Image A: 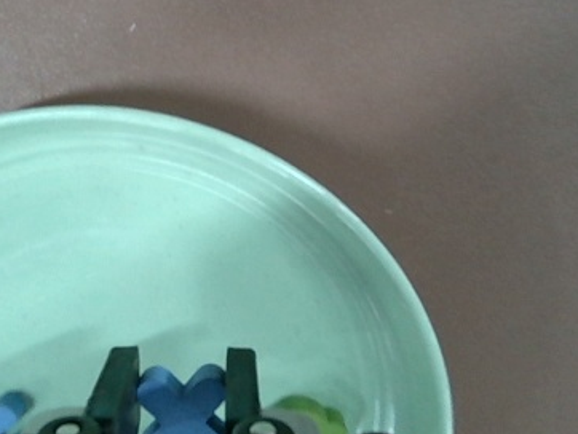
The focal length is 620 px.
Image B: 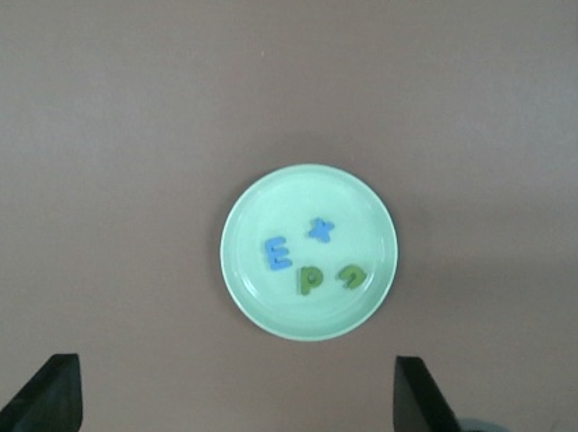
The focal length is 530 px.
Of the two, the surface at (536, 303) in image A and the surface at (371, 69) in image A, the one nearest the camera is the surface at (371, 69) in image A.
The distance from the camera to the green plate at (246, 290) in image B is 25 inches.
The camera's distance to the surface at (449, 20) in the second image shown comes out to 24 inches.
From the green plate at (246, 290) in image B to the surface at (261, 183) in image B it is 5 inches.
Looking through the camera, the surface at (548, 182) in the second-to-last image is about 8 inches away.
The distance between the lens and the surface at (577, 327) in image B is 26 inches.
